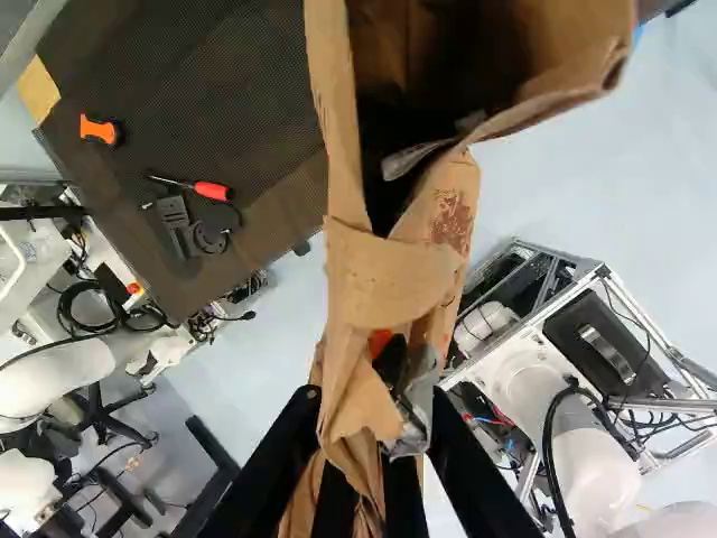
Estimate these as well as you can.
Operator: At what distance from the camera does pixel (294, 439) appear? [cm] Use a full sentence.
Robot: The distance from the camera to pixel (294, 439) is 10.4 centimeters.
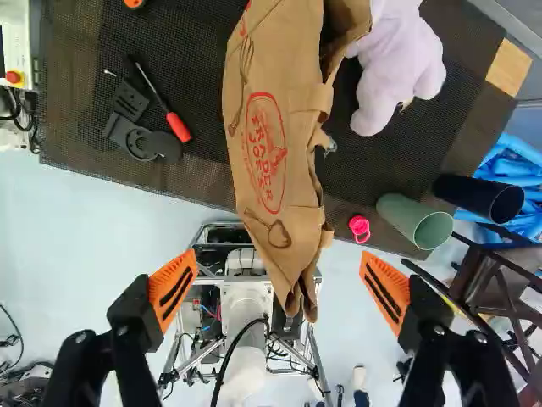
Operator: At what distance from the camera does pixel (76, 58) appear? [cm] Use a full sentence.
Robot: The distance from the camera to pixel (76, 58) is 38.3 centimeters.
